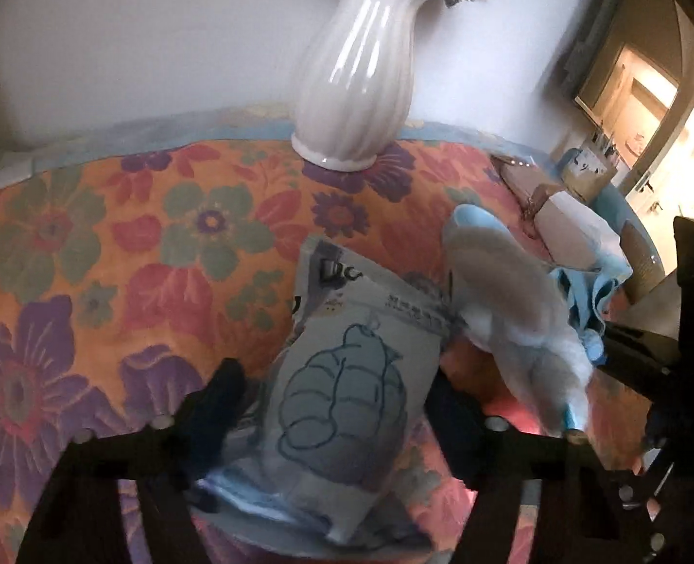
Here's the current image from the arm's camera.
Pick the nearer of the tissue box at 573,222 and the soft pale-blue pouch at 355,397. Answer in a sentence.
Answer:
Depth-wise, of the tissue box at 573,222 and the soft pale-blue pouch at 355,397, the nearer is the soft pale-blue pouch.
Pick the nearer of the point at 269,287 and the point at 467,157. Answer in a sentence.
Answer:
Depth-wise, of the point at 269,287 and the point at 467,157, the nearer is the point at 269,287.
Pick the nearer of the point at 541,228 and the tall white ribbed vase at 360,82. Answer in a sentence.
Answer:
Depth-wise, of the point at 541,228 and the tall white ribbed vase at 360,82, the nearer is the tall white ribbed vase at 360,82.
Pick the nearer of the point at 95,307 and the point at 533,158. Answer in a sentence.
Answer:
Depth-wise, of the point at 95,307 and the point at 533,158, the nearer is the point at 95,307.
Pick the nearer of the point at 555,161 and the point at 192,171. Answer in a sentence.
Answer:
Depth-wise, of the point at 555,161 and the point at 192,171, the nearer is the point at 192,171.
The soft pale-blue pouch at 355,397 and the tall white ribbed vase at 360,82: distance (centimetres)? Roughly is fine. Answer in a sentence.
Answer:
The 3D distance between the soft pale-blue pouch at 355,397 and the tall white ribbed vase at 360,82 comes to 18 cm.
